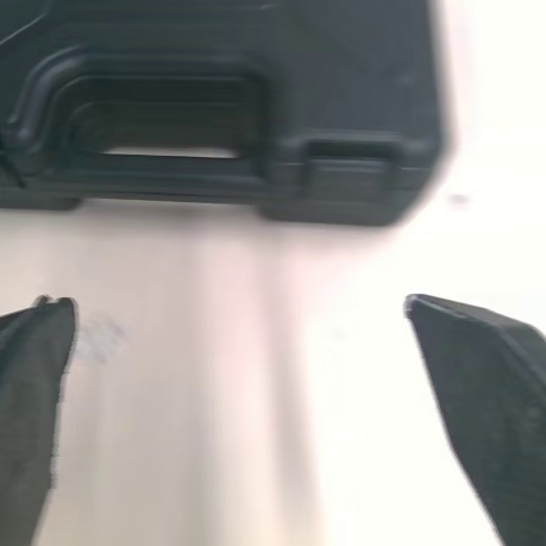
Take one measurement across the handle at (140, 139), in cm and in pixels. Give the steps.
Actual span: about 5.4 cm
Edge pixels: (140, 193), (142, 59)
Apparent span = sqrt((142 - 140)^2 + (193 - 59)^2) = 134 px
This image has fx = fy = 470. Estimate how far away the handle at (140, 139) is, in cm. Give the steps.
Distance from the camera = focal length * actual span / apparent span = 470 * 5.4 / 134 = 18.9 cm
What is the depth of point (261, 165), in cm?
18.4
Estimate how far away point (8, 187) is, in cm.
20.5
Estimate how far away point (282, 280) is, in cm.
20.8
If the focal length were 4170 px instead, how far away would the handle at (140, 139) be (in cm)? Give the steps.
Distance from the camera = focal length * actual span / apparent span = 4170 * 5.4 / 134 = 168.0 cm
